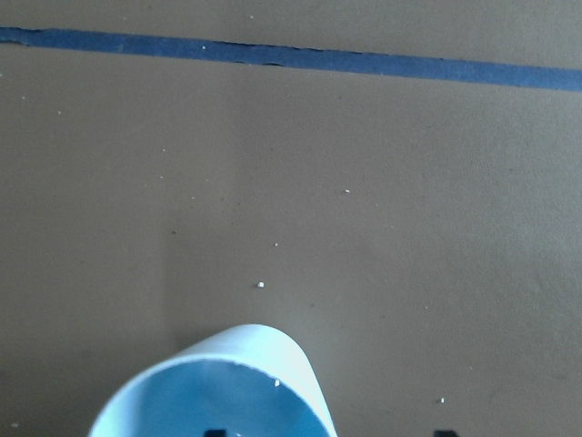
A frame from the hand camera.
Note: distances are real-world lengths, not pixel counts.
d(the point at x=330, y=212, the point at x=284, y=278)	3.9 cm.
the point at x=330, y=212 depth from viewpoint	20.2 cm.
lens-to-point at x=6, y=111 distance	21.1 cm.
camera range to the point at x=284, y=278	20.2 cm.
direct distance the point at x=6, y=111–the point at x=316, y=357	19.6 cm.
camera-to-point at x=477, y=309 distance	19.8 cm.
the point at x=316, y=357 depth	20.1 cm.
